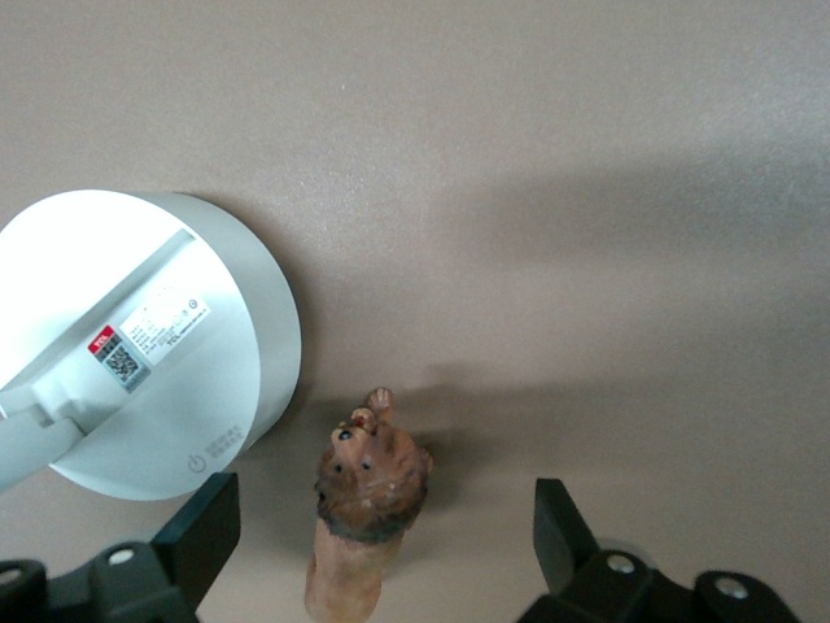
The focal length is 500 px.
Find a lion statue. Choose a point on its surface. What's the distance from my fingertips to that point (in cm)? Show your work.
Where the fingertips would meet: at (387, 507), depth ≈ 16.4 cm
Lion statue: at (371, 491), depth ≈ 13.7 cm
Ahead = object depth − fingertip depth = 13.7 − 16.4 = -2.7 cm
Right of the fingertips ≈ -0.3 cm
Down from the fingertips ≈ -1.5 cm
Distance = √(ahead² + right² + down²) = √((-2.7)² + (-0.3)² + (-1.5)²) = 3.1 cm
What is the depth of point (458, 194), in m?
0.184
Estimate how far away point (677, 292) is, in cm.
17.9
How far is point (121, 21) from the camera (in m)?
0.191
